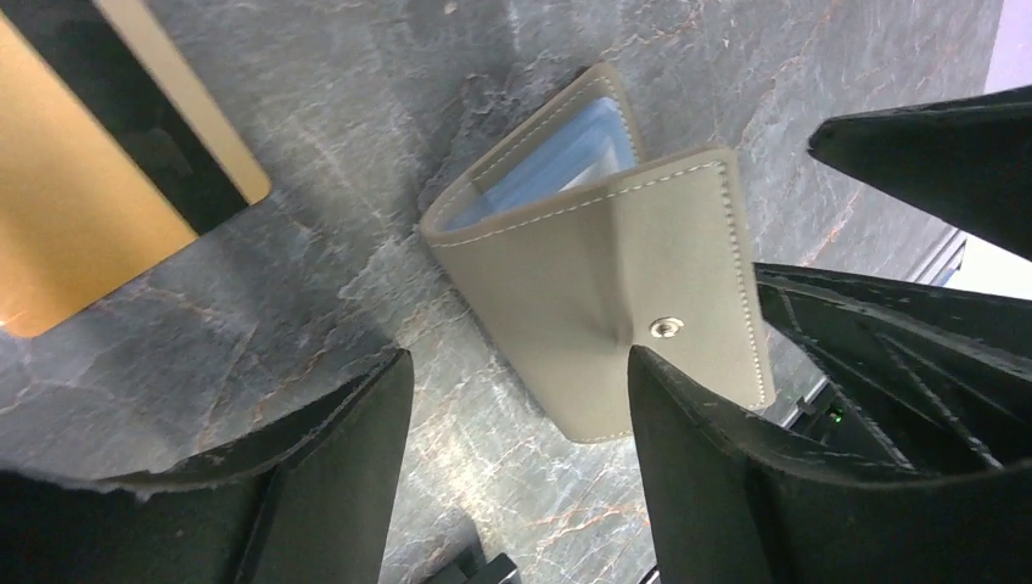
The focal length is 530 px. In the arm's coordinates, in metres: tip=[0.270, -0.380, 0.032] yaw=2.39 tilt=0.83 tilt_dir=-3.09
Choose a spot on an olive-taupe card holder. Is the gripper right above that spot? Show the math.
Olive-taupe card holder: at (609, 286)
Where the gripper would land: (491, 344)
Offset right in the picture: about 0.016 m
Offset up in the picture: about 0.023 m
Picture right, in the arm's axes = (cos(yaw), sin(yaw)) = (cos(2.39), sin(2.39)) = (-0.731, 0.683)
Picture up, in the arm's axes = (-sin(yaw), cos(yaw)) = (-0.683, -0.731)
Move = offset right * picture right + offset up * picture up = 0.016 * (-0.731, 0.683) + 0.023 * (-0.683, -0.731) = (-0.027, -0.006) m
New position = tip + move = (0.270, -0.380) + (-0.027, -0.006) = (0.243, -0.386) m
Length of the move = sqrt((-0.027)^2 + (-0.006)^2) = 0.028 m
Lined up (within 0.02 m)? 0.028 >= 0.02, so no
